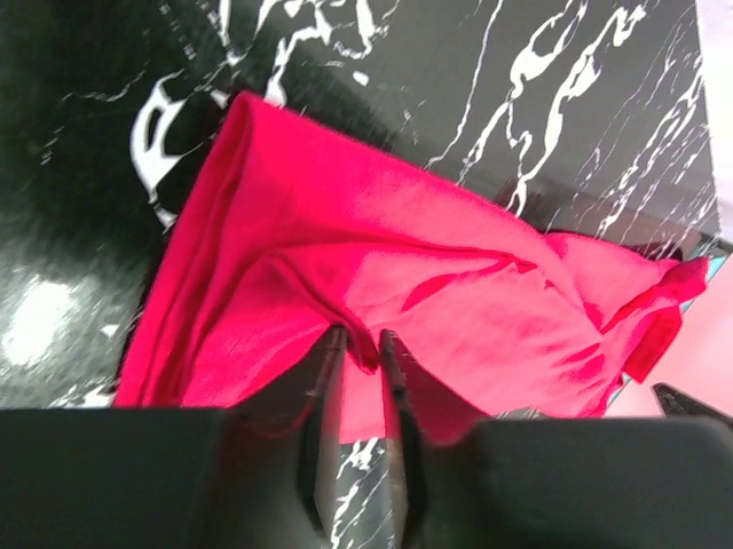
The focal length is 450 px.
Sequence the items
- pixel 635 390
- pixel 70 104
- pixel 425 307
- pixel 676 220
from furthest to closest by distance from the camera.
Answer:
pixel 635 390
pixel 676 220
pixel 425 307
pixel 70 104

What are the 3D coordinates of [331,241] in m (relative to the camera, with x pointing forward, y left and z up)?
(0.154, 0.013, 0.013)

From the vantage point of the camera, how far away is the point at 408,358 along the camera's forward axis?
111mm

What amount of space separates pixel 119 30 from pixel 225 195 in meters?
0.046

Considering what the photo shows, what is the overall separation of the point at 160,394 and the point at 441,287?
0.401 ft

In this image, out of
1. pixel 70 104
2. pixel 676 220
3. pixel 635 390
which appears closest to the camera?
pixel 70 104

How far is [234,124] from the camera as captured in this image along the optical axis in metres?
0.121

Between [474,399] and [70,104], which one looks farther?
[474,399]

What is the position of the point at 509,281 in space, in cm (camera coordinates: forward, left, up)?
(23.5, -7.4, -0.2)

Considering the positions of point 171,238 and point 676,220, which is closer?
point 171,238

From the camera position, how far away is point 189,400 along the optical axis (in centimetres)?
15.3

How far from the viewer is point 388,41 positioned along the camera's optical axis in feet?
0.461

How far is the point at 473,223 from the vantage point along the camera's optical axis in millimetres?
194

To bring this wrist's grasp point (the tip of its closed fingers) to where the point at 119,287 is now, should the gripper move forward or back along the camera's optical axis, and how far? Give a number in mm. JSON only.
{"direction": "back", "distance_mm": 22}

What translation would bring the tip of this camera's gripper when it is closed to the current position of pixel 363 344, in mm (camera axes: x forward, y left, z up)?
(5, 0, -3)

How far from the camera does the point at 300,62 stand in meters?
0.126

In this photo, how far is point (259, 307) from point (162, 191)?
48 mm

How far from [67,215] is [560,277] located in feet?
0.797

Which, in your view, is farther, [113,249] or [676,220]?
[676,220]

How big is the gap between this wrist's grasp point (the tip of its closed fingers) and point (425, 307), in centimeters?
6.4

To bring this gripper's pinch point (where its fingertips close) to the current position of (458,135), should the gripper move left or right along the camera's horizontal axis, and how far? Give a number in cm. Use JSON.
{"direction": "right", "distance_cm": 3.9}

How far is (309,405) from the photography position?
8.1 centimetres

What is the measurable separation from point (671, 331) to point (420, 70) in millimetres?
448

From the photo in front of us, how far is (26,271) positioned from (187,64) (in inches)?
2.59

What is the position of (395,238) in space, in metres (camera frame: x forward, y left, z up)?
(0.170, -0.010, 0.015)

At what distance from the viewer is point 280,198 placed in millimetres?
137

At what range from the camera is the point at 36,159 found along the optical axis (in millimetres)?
101
